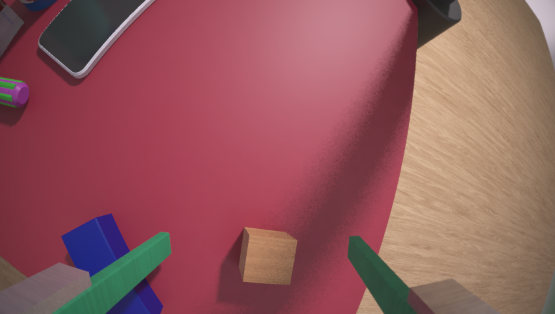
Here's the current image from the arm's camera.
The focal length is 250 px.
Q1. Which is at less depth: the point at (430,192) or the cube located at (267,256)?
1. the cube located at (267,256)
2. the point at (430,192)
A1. 1. the cube located at (267,256)

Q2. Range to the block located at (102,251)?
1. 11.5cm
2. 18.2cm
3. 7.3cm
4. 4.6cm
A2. 1. 11.5cm

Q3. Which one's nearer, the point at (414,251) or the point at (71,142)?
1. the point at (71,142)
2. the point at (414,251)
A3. 1. the point at (71,142)

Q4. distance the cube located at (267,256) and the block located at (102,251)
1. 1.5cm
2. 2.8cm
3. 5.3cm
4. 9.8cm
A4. 4. 9.8cm

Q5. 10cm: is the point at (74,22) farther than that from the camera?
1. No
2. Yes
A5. 2. Yes

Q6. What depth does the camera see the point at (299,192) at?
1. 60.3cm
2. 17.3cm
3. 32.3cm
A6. 2. 17.3cm

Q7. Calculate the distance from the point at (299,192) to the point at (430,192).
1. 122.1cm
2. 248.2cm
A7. 1. 122.1cm

